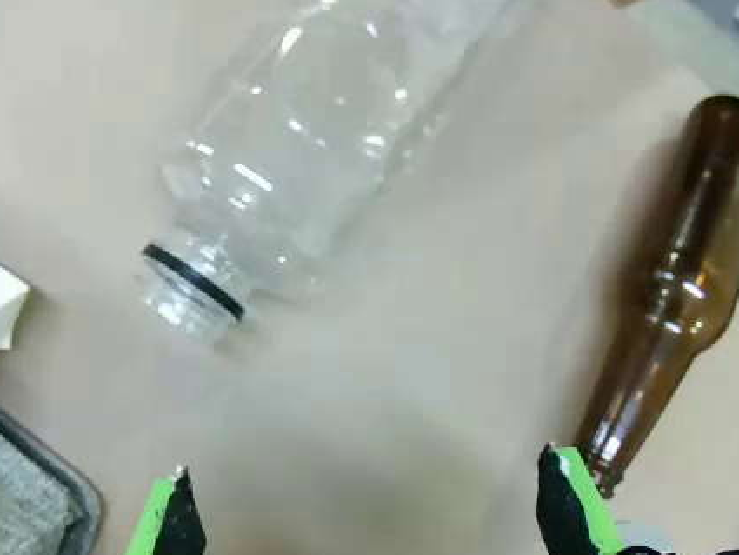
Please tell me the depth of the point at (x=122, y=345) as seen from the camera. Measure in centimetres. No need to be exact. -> roughly 24 cm
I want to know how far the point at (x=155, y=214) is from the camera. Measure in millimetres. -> roughly 246 mm
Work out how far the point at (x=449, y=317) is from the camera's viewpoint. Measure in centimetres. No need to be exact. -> roughly 25 cm
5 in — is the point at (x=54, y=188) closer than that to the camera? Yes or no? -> no
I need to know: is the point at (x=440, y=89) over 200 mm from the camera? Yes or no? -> yes
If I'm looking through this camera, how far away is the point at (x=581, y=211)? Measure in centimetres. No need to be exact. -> roughly 26 cm
